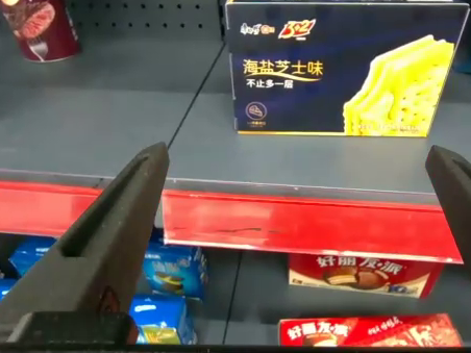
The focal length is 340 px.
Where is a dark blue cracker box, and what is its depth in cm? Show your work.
Location: (344, 64)
Edges: (229, 56), (452, 61)
Apparent span = √((452 − 229)² + (61 − 56)²) = 223 px
Physical span ≈ 17.2 cm
Distance from the camera = focal length × physical span / apparent span = 340 × 17.2 / 223 = 26.2 cm
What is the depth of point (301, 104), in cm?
29.4
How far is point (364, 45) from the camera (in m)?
0.260
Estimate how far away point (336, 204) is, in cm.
24.7
